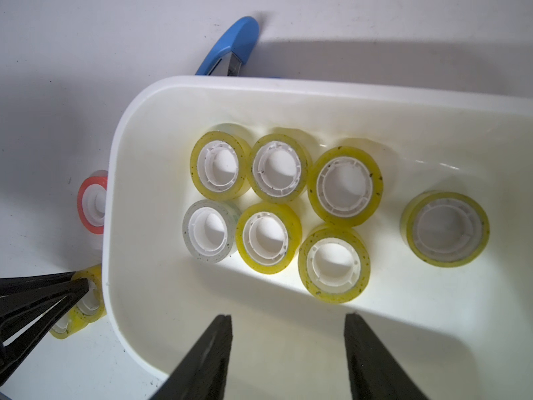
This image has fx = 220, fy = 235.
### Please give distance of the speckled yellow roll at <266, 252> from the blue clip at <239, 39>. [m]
0.148 meters

